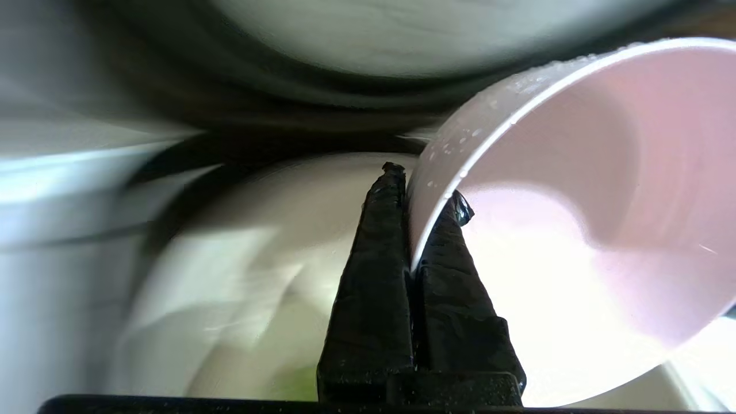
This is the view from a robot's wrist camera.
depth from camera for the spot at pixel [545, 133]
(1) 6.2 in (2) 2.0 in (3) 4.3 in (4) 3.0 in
1
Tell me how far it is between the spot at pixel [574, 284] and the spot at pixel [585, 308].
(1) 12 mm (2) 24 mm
1
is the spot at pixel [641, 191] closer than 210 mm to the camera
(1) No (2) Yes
2
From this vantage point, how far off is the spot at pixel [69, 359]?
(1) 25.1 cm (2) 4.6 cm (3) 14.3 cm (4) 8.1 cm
1
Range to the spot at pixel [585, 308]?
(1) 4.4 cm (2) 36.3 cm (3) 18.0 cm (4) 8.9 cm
3
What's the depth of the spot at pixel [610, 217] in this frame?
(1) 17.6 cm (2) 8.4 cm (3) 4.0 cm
1
